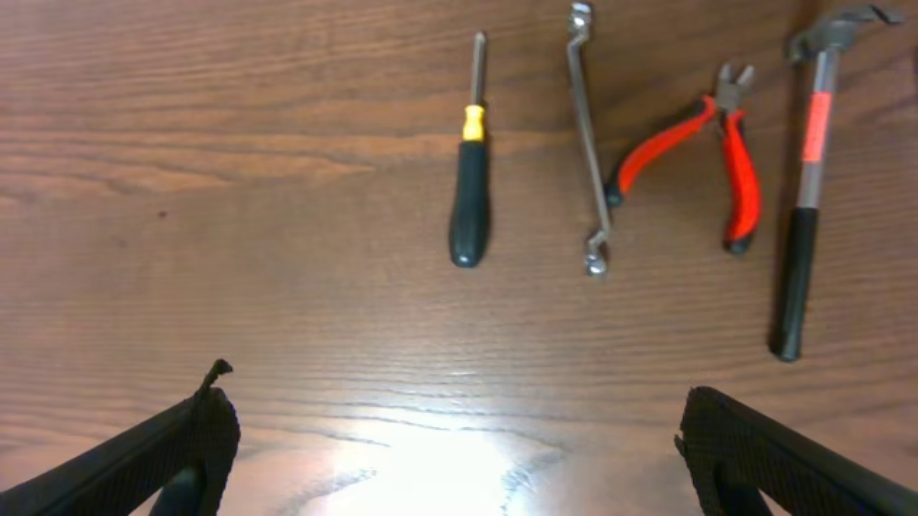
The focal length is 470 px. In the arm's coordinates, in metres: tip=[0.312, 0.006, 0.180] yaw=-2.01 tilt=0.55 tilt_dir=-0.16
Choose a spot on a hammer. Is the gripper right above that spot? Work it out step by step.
Hammer: at (821, 43)
Where the gripper would land: (509, 344)
Error right in the image ~ 0.161 m
Error up in the image ~ 0.156 m
Image right, in the arm's axes = (cos(yaw), sin(yaw)) = (cos(-2.01), sin(-2.01)) = (-0.425, -0.905)
Image up, in the arm's axes = (-sin(yaw), cos(yaw)) = (0.905, -0.425)
Move = error right * image right + error up * image up = 0.161 * (-0.425, -0.905) + 0.156 * (0.905, -0.425) = (0.073, -0.212) m
Target = tip + move = (0.312, 0.006) + (0.073, -0.212) = (0.385, -0.206) m
Distance to move = sqrt(0.073**2 + (-0.212)**2) = 0.224 m
Lined up (within 0.02 m)? 0.224 >= 0.02, so no
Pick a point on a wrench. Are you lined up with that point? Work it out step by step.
Wrench: at (597, 265)
Where the gripper would land: (509, 344)
Error right in the image ~ 0.051 m
Error up in the image ~ 0.046 m
Image right, in the arm's axes = (cos(yaw), sin(yaw)) = (cos(-2.01), sin(-2.01)) = (-0.425, -0.905)
Image up, in the arm's axes = (-sin(yaw), cos(yaw)) = (0.905, -0.425)
Move = error right * image right + error up * image up = 0.051 * (-0.425, -0.905) + 0.046 * (0.905, -0.425) = (0.020, -0.066) m
Target = tip + move = (0.312, 0.006) + (0.020, -0.066) = (0.332, -0.060) m
Distance to move = sqrt(0.020**2 + (-0.066)**2) = 0.069 m
Lined up (within 0.02 m)? 0.069 >= 0.02, so no
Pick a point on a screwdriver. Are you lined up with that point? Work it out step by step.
Screwdriver: at (469, 224)
Where the gripper would land: (509, 344)
Error right in the image ~ -0.022 m
Error up in the image ~ 0.070 m
Image right, in the arm's axes = (cos(yaw), sin(yaw)) = (cos(-2.01), sin(-2.01)) = (-0.425, -0.905)
Image up, in the arm's axes = (-sin(yaw), cos(yaw)) = (0.905, -0.425)
Move = error right * image right + error up * image up = -0.022 * (-0.425, -0.905) + 0.070 * (0.905, -0.425) = (0.073, -0.010) m
Target = tip + move = (0.312, 0.006) + (0.073, -0.010) = (0.385, -0.004) m
Distance to move = sqrt(0.073**2 + (-0.010)**2) = 0.074 m
Lined up (within 0.02 m)? 0.074 >= 0.02, so no
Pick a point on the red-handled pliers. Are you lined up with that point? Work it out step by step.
Red-handled pliers: at (722, 105)
Where the gripper would land: (509, 344)
Error right in the image ~ 0.121 m
Error up in the image ~ 0.135 m
Image right, in the arm's axes = (cos(yaw), sin(yaw)) = (cos(-2.01), sin(-2.01)) = (-0.425, -0.905)
Image up, in the arm's axes = (-sin(yaw), cos(yaw)) = (0.905, -0.425)
Move = error right * image right + error up * image up = 0.121 * (-0.425, -0.905) + 0.135 * (0.905, -0.425) = (0.071, -0.167) m
Target = tip + move = (0.312, 0.006) + (0.071, -0.167) = (0.383, -0.161) m
Distance to move = sqrt(0.071**2 + (-0.167)**2) = 0.181 m
Lined up (within 0.02 m)? 0.181 >= 0.02, so no
